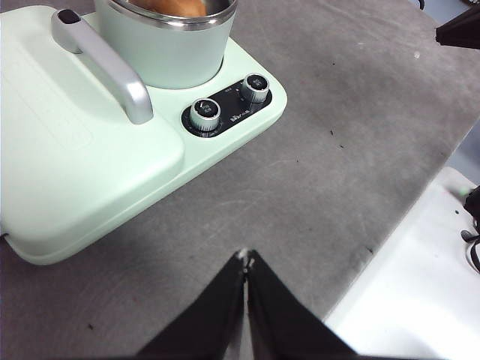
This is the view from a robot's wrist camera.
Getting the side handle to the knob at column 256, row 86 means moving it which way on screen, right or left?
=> right
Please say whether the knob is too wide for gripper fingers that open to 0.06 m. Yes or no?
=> no
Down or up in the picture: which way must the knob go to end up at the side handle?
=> up
